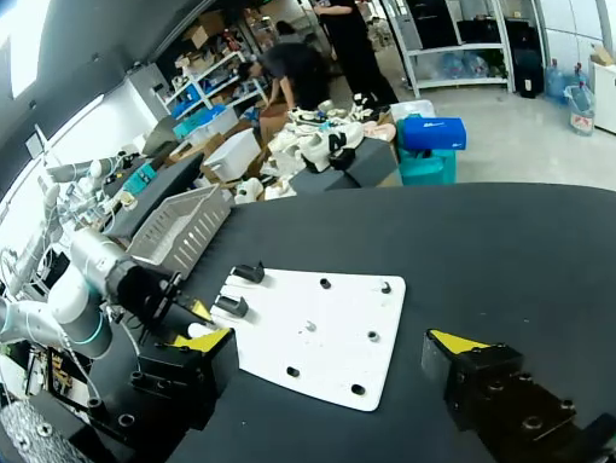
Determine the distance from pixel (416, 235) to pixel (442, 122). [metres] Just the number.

1.12

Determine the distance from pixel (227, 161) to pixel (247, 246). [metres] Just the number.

1.42

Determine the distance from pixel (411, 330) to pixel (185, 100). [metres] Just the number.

5.18

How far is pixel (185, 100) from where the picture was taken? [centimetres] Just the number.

399

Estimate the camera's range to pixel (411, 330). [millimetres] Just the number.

242

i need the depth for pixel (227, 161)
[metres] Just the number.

1.72

